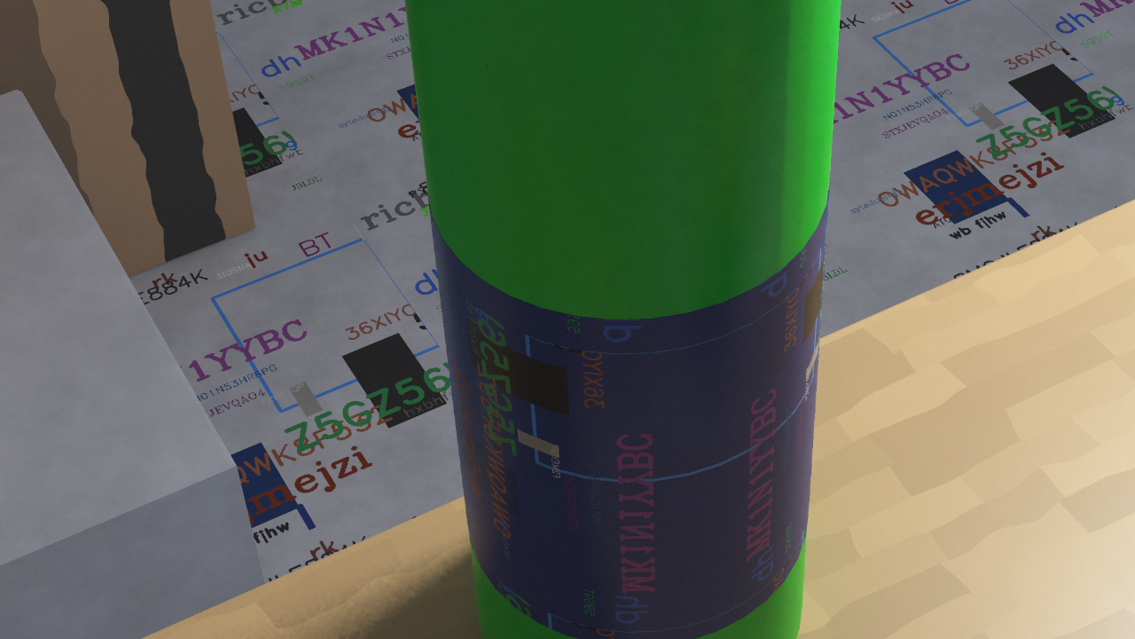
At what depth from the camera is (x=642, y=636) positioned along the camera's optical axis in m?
0.514

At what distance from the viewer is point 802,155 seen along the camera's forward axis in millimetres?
425

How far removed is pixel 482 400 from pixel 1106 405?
226 millimetres

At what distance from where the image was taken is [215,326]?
1930mm

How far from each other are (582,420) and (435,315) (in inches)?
58.07

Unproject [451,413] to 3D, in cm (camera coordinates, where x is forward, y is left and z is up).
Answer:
(184.5, 10.1, -8.2)

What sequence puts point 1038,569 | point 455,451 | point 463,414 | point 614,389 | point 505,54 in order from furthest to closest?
1. point 455,451
2. point 1038,569
3. point 463,414
4. point 614,389
5. point 505,54

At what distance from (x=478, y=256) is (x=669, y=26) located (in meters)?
0.080

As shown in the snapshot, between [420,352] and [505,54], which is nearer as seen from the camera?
[505,54]

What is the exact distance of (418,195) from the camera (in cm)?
204.1

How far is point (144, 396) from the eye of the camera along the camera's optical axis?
153.2 cm

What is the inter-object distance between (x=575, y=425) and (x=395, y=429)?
1.384 metres

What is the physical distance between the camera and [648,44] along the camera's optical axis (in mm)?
383

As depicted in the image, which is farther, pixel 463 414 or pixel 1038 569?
pixel 1038 569

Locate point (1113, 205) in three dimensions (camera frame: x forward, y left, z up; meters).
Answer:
(1.992, -0.514, 0.107)

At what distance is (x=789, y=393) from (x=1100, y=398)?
17.8 cm

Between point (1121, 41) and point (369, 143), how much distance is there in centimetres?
77.2

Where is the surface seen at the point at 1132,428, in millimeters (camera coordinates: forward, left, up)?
(611, -163, -31)

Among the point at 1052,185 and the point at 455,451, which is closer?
the point at 455,451

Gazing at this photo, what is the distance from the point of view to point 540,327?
1.449 ft

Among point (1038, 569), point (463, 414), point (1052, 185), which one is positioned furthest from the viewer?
point (1052, 185)

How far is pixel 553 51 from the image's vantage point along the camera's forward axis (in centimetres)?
38.6

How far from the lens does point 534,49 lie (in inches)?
15.26
